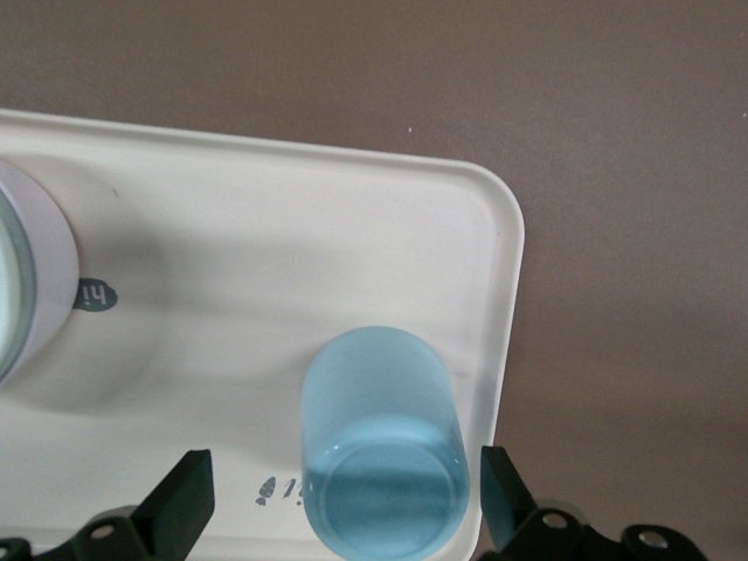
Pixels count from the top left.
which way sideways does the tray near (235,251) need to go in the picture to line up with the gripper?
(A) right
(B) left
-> A
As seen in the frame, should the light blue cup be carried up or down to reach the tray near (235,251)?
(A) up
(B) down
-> A
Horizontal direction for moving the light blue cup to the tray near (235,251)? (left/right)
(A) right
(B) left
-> B
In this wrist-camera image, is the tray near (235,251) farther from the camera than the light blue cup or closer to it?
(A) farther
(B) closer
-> A
